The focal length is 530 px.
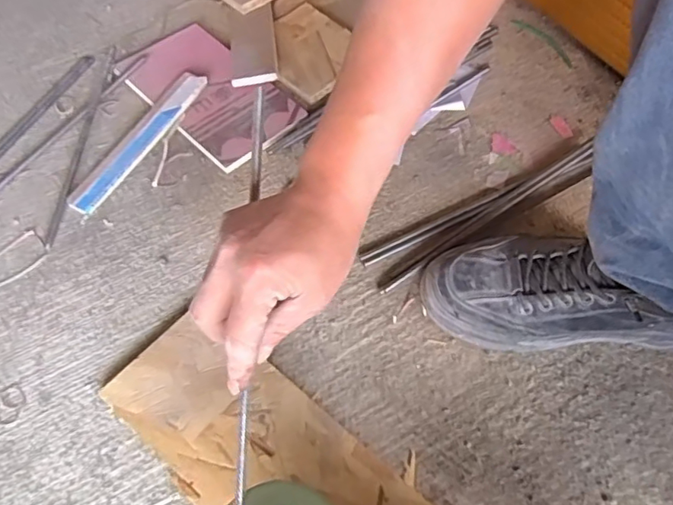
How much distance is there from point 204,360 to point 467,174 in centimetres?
32.2

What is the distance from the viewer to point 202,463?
42.1cm

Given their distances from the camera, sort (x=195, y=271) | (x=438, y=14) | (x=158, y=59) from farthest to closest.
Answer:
(x=158, y=59) → (x=195, y=271) → (x=438, y=14)

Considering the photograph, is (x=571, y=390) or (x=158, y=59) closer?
(x=571, y=390)

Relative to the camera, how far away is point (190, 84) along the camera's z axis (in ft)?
2.040

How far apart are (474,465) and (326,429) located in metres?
0.121

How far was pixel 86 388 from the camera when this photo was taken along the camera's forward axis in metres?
0.472

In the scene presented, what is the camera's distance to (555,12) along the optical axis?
66.7cm

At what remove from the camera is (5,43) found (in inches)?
28.75

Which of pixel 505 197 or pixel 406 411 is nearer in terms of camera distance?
pixel 406 411

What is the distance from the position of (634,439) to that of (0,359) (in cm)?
53.9

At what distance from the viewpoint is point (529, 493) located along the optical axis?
398 mm

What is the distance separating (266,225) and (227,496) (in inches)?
8.55

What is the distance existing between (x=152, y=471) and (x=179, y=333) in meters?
0.111

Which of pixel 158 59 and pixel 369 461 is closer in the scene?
pixel 369 461

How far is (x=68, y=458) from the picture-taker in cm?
44.5

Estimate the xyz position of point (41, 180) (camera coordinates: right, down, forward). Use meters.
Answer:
(-0.311, -0.077, 0.601)

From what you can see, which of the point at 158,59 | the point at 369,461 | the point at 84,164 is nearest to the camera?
the point at 369,461

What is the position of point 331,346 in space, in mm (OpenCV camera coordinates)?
(-3, 83, 474)

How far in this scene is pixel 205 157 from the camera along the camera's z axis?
594 millimetres

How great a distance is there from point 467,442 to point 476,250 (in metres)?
0.161

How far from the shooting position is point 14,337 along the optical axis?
504mm

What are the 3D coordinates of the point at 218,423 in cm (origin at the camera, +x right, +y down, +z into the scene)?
(-9.1, 13.5, 43.4)
